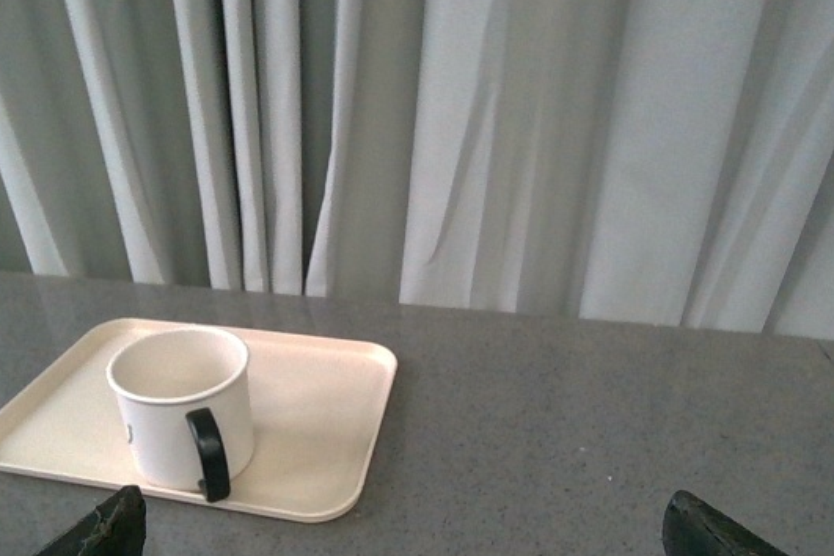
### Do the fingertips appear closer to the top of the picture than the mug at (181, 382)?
No

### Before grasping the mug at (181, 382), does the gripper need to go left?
Yes

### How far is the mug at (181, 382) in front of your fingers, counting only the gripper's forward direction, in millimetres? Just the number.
332

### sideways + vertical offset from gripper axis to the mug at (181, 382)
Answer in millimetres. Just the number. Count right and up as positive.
(-141, -180)

